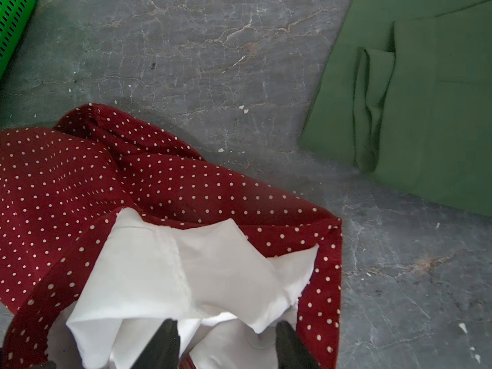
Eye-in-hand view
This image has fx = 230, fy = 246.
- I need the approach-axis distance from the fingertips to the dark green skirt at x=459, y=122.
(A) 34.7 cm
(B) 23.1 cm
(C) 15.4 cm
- C
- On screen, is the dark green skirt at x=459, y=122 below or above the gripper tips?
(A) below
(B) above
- B
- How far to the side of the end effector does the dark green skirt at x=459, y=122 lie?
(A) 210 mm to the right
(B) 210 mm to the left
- A
